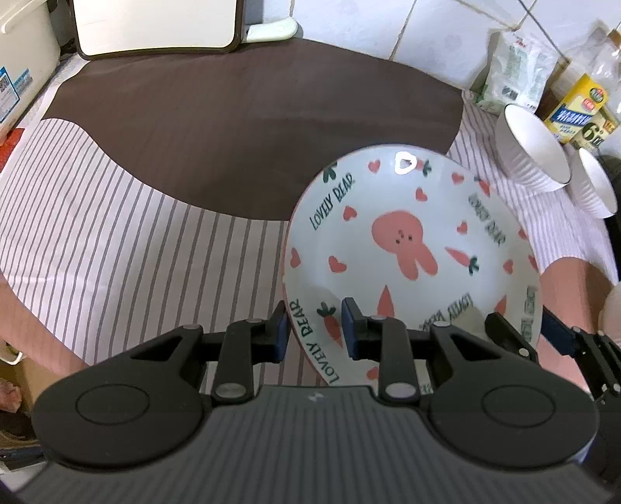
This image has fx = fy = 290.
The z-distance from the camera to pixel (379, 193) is 19.5 centimetres.
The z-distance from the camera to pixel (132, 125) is 23.3 centimetres.
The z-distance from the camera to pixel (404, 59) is 34.4 centimetres.
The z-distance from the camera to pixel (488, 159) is 29.5 centimetres.
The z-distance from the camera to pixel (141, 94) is 25.1 centimetres.
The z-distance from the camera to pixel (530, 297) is 16.8 centimetres.
